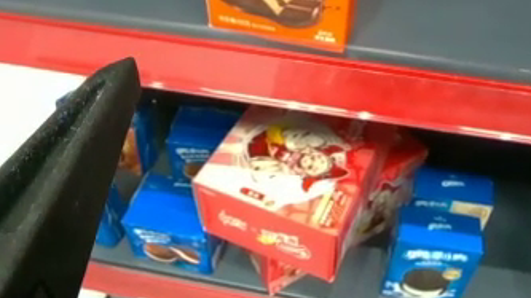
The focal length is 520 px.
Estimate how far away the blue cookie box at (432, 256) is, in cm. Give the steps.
Real size ~ 9.9 cm
Endpoints: (390, 249), (477, 264)
Size in pixels = sqrt((477 - 390)**2 + (264 - 249)**2) = 88 px
Depth = focal length * real size / size in pixels = 520 * 9.9 / 88 = 58.5 cm
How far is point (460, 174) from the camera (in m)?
0.645
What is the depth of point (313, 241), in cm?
48.8
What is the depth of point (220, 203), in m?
0.517
